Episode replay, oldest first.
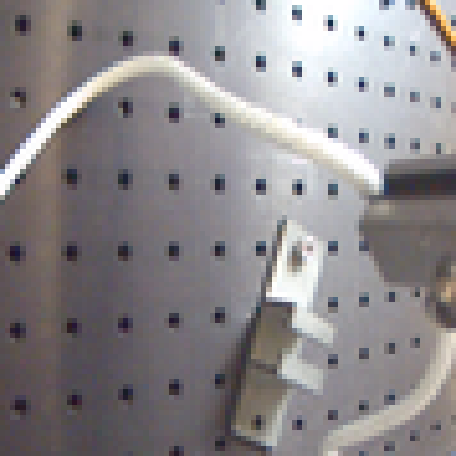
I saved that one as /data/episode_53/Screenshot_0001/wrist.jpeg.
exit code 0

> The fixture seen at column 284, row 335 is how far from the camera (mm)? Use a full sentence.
The fixture seen at column 284, row 335 lies at roughly 258 millimetres from the camera.
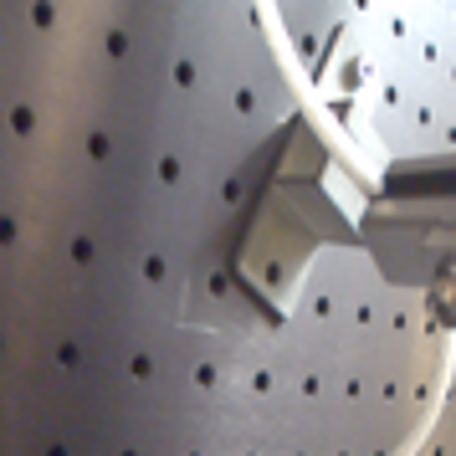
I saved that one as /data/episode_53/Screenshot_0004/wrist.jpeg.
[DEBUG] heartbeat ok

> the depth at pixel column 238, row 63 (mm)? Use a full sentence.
The camera sees pixel column 238, row 63 at a depth of 188 millimetres.
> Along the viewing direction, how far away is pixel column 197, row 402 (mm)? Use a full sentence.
Measured from the camera, pixel column 197, row 402 is 185 millimetres away.
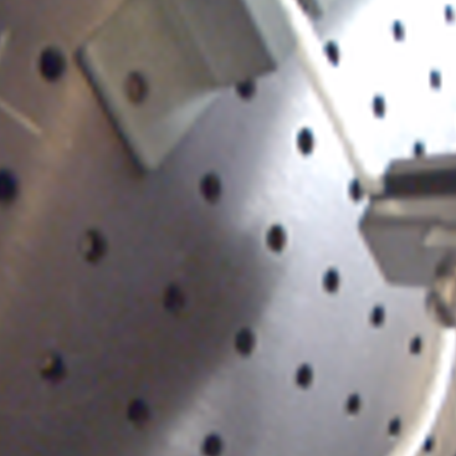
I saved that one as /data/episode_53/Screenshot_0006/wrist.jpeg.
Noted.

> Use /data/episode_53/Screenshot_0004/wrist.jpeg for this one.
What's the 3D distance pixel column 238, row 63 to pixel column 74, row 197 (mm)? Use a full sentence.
Pixel column 74, row 197 lies at a distance from pixel column 238, row 63 of about 68 millimetres.
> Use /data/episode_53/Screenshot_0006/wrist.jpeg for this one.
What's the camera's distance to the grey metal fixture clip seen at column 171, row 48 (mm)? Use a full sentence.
The image puts the grey metal fixture clip seen at column 171, row 48 at a depth of 136 millimetres.
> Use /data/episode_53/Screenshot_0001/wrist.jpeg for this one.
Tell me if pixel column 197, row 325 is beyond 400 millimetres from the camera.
no
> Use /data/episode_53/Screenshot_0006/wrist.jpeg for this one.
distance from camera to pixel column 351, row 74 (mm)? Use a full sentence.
Seen from the camera, pixel column 351, row 74 lies at a depth of 174 millimetres.
